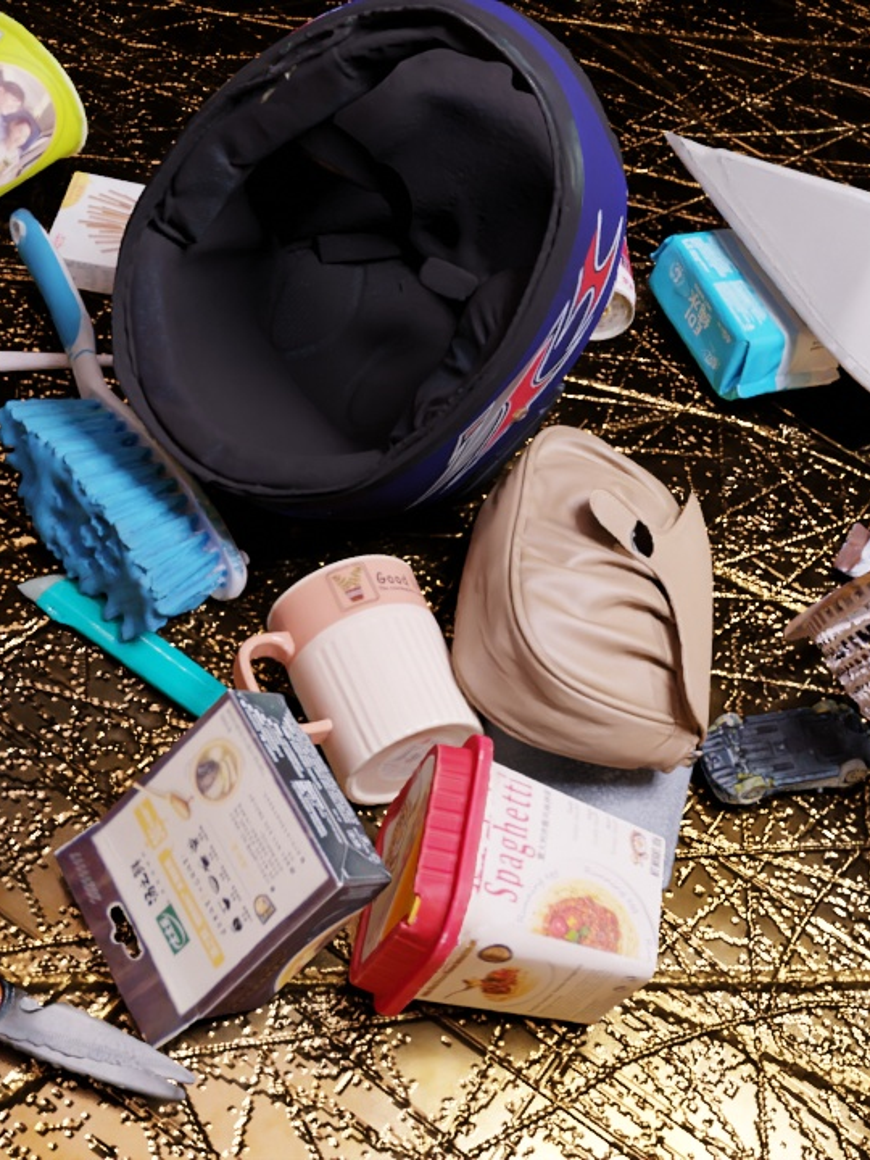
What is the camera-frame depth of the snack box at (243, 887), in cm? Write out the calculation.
Edge pixels: (111, 975), (329, 768)
Real size parallel to the image plane ~ 14.0 cm
Apparent size = sqrt((329 - 111)**2 + (975 - 768)**2) = 301 px
Focal length ~ 1480 px
Depth = focal length * real size / apparent size = 1480 * 14.0 / 301 = 68.8 cm
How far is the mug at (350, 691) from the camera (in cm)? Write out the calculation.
Edge pixels: (291, 587), (423, 759)
Real size parallel to the image plane ~ 11.2 cm
Apparent size = sqrt((423 - 291)**2 + (759 - 587)**2) = 217 px
Depth = focal length * real size / apparent size = 1480 * 11.2 / 217 = 76.4 cm
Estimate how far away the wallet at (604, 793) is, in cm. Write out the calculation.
Edge pixels: (485, 731), (691, 777)
Real size parallel to the image plane ~ 11.5 cm
Apparent size = sqrt((691 - 485)**2 + (777 - 731)**2) = 211 px
Depth = focal length * real size / apparent size = 1480 * 11.5 / 211 = 80.7 cm
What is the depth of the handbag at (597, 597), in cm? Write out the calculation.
Edge pixels: (582, 429), (582, 762)
Real size parallel to the image plane ~ 18.3 cm
Apparent size = 762 - 429 = 333 px
Depth = focal length * real size / apparent size = 1480 * 18.3 / 333 = 81.3 cm
